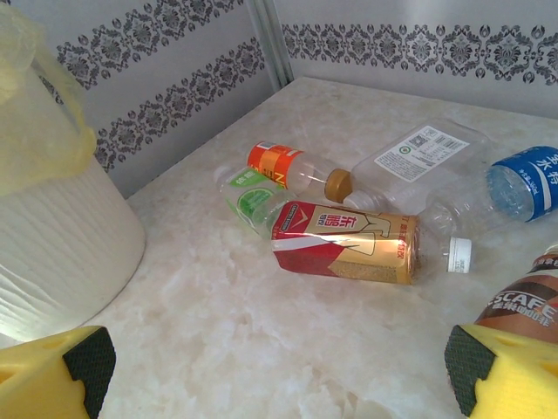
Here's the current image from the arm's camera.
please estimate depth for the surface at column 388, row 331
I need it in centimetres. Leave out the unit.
30.7
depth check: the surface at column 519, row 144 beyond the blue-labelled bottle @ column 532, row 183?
yep
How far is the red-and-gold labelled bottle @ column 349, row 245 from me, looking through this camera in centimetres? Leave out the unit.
31.2
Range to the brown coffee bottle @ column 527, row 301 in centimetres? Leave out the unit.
23.5
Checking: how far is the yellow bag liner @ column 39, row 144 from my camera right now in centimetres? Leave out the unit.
32.0
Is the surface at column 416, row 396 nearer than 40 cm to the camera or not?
yep
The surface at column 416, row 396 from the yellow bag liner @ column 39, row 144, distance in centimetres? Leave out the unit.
39.6
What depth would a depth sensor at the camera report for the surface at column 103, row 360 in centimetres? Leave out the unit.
8.9
